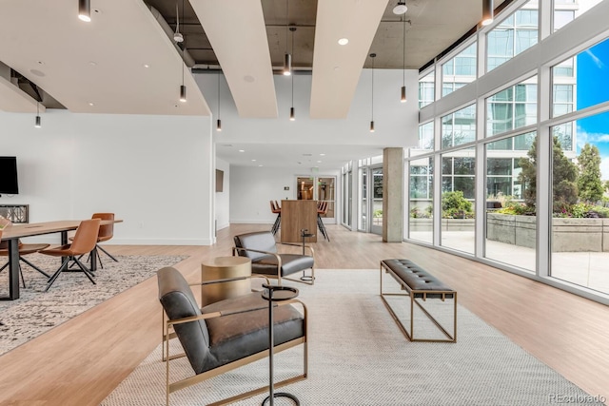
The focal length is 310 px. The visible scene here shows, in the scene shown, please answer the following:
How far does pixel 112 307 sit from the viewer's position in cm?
343

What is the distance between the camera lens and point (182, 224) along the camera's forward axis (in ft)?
24.8

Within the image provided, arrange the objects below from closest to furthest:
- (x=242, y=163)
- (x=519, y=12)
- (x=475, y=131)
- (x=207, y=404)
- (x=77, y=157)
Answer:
1. (x=207, y=404)
2. (x=519, y=12)
3. (x=475, y=131)
4. (x=77, y=157)
5. (x=242, y=163)

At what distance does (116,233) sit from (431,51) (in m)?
8.34

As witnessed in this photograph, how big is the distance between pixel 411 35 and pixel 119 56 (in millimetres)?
5335

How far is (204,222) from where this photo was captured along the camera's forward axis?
757 cm

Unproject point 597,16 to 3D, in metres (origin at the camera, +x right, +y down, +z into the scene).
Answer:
(3.40, -2.17, 3.63)

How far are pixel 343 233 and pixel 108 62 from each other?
24.8 feet

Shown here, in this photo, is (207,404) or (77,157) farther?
(77,157)

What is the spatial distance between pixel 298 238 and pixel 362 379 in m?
6.32

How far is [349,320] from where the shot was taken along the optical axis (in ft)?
10.0

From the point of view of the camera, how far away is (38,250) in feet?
13.9

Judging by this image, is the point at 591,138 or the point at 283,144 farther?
the point at 283,144

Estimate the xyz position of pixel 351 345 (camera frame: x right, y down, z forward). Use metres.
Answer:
(0.38, 1.17, 2.55)

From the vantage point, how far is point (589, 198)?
3.94 m

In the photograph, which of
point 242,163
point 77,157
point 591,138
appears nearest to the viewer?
point 591,138

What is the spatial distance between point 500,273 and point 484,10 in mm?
4038

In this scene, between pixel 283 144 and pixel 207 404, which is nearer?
pixel 207 404

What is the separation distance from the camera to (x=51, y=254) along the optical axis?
165 inches

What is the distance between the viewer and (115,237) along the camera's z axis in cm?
746

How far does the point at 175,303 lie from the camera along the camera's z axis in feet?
5.43

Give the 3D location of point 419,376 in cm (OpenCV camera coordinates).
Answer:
(78, 118, 212)

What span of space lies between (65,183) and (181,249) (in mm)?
3321
